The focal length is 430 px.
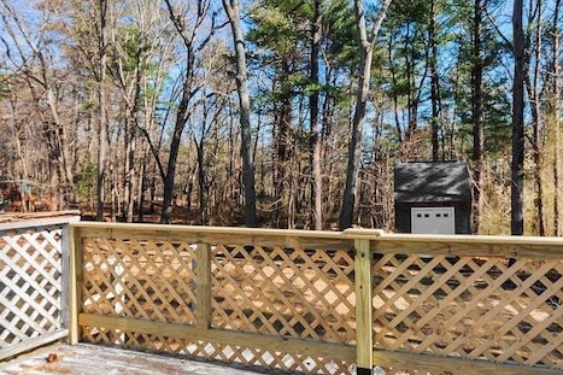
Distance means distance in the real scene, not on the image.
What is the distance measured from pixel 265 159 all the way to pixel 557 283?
595 inches

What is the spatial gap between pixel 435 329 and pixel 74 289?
2593 millimetres

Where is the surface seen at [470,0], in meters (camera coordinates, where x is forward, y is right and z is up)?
(11.92, 5.40, 5.33)

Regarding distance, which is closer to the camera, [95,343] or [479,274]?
[479,274]

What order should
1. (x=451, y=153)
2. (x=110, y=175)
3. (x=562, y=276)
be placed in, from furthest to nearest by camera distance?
(x=110, y=175), (x=451, y=153), (x=562, y=276)

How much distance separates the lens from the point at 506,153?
12.4 m

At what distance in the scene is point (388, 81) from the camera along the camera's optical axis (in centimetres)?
1489

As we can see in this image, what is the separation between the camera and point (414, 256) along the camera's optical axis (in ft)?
7.99

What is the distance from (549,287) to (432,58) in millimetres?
12724

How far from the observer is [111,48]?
14.4m

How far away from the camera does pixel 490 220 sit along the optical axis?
32.1 feet

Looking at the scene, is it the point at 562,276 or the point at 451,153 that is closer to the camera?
the point at 562,276

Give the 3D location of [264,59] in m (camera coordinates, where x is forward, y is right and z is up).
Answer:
(13.55, -0.52, 4.05)

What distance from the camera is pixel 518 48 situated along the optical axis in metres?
7.63

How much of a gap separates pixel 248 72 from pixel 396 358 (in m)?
12.4

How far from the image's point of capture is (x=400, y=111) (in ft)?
51.4

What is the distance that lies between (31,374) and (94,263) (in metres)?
0.82

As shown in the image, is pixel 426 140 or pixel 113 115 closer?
pixel 426 140

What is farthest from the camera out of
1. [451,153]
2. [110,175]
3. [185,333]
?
[110,175]

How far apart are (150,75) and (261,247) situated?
1535 cm

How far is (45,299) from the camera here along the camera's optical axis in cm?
330

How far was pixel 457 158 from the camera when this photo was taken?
14455 mm

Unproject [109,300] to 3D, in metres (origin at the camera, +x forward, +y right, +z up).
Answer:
(3.52, -1.36, -0.90)
